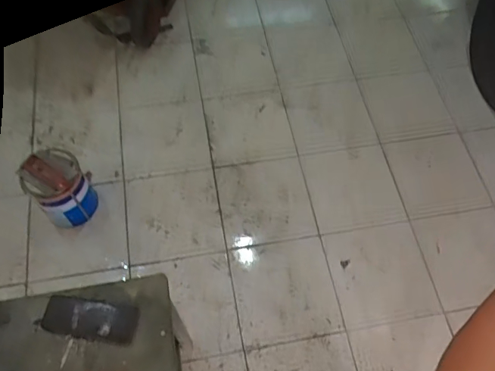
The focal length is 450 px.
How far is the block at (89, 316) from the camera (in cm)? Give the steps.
Endpoints: (44, 313), (137, 325)
True size ~ 14.5 cm
Size in the image = sqrt((137 - 44)**2 + (325 - 313)**2) = 94 px
Distance from the camera = focal length * true size / size in the image = 450 * 14.5 / 94 = 69.4 cm
